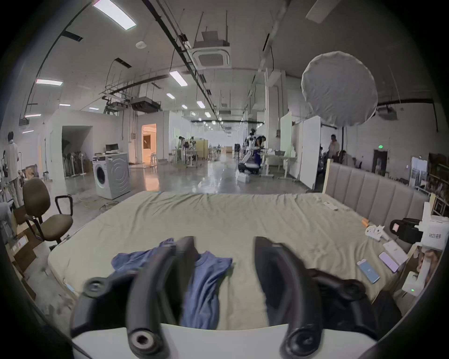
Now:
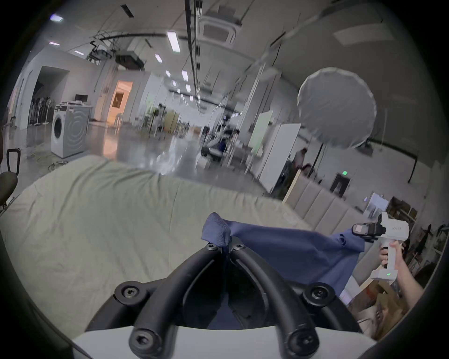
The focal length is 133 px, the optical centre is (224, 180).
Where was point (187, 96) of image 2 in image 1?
[209, 121]
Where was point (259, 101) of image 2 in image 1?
[276, 105]
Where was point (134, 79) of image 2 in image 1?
[155, 120]
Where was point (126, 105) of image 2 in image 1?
[157, 144]
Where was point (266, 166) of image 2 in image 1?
[303, 165]
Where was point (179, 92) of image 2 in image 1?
[201, 121]
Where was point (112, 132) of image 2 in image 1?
[150, 171]
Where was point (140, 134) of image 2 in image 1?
[177, 167]
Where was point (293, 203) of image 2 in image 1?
[331, 191]
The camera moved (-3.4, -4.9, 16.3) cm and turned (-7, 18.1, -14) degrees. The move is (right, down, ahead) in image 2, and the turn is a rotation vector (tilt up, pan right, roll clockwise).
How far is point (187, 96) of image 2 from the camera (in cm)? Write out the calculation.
Same point in image 1: (209, 121)
Lens distortion: too large to triangulate
Estimated depth ≈ 634.4 cm
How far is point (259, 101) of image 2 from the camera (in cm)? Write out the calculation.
Same point in image 1: (276, 105)
Lens distortion: too large to triangulate
Estimated depth ≈ 540.0 cm
